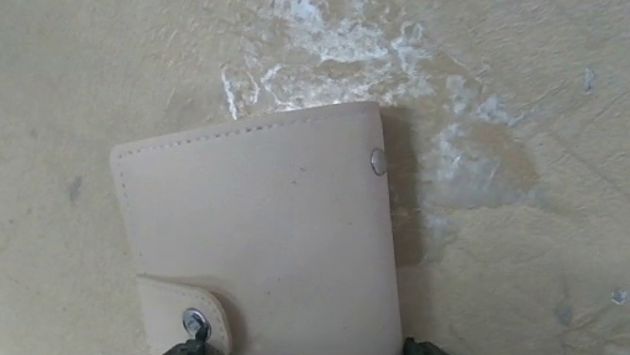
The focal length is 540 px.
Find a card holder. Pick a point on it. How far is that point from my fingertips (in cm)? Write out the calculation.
Where the fingertips would meet: at (306, 334), depth ≈ 14.8 cm
Card holder: at (273, 255), depth ≈ 14.2 cm
Forward = object depth − fingertip depth = 14.2 − 14.8 = -0.6 cm
Right of the fingertips ≈ -0.9 cm
Down from the fingertips ≈ -2.2 cm
Total distance = √(forward² + right² + down²) = √((-0.6)² + (-0.9)² + (-2.2)²) = 2.5 cm
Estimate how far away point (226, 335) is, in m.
0.15
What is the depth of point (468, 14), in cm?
13.9
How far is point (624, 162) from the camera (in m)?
0.13
